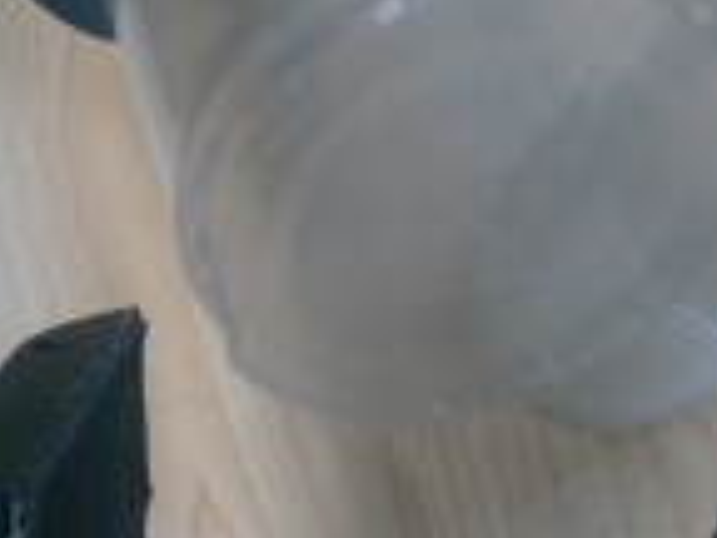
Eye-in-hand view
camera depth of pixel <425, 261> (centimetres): 9.6
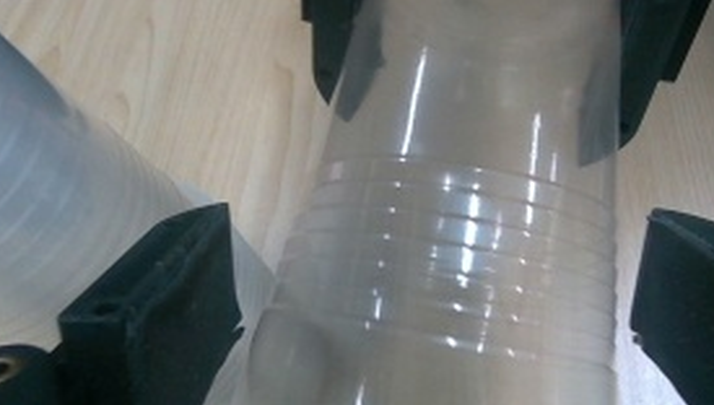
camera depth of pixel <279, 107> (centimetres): 30.9
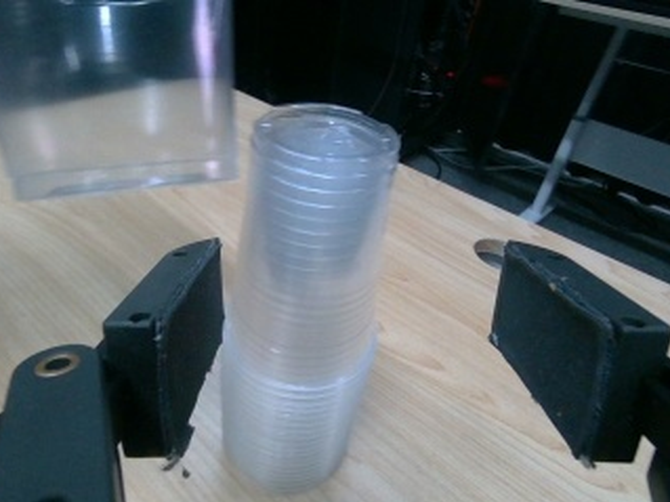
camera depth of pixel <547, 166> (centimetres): 206.0
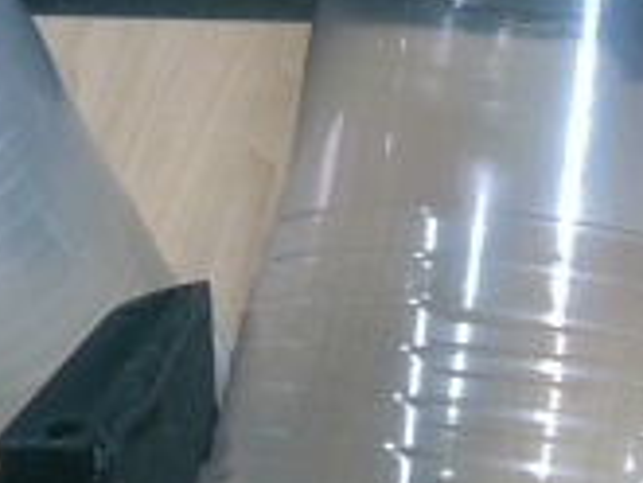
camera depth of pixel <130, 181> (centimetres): 35.1
